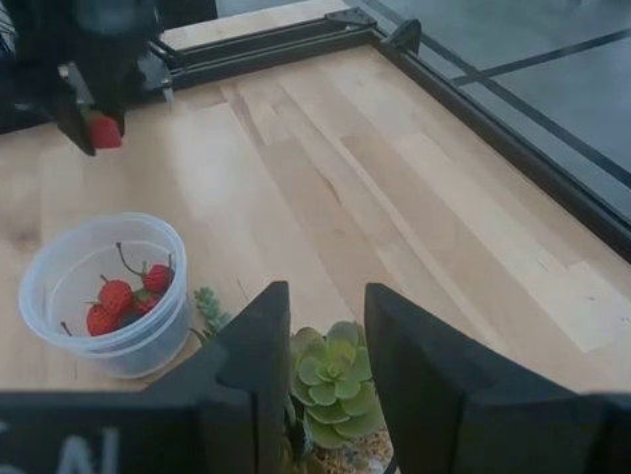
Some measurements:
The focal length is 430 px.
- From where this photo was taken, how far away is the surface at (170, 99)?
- 55.5 cm
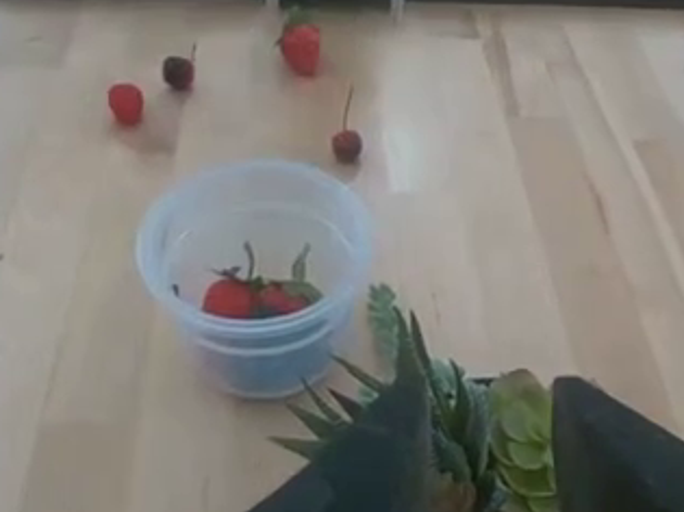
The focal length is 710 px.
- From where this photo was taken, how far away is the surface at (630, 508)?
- 7.0 cm
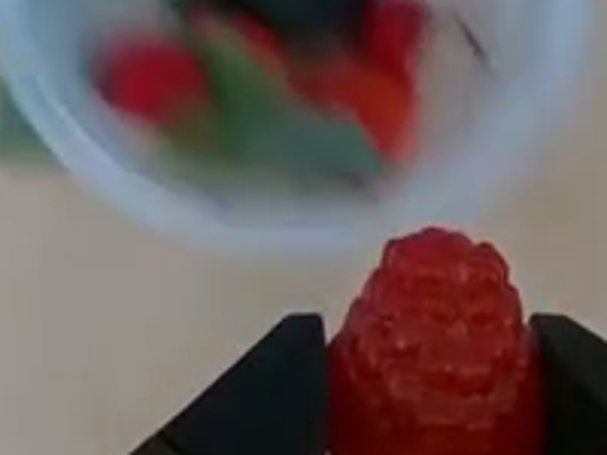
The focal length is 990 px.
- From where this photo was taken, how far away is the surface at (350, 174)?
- 23.6 cm
